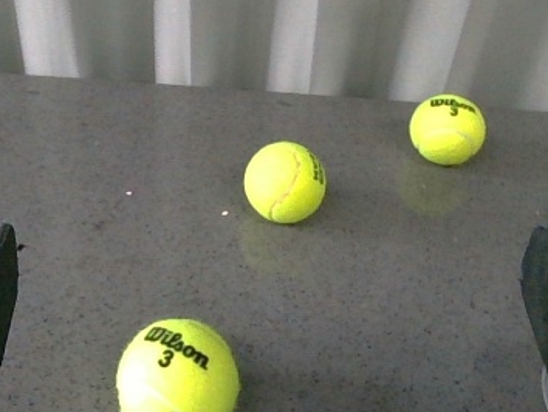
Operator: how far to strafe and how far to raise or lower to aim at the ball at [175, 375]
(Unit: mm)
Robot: left by 26 mm / down by 209 mm
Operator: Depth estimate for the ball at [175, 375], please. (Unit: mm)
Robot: 325 mm
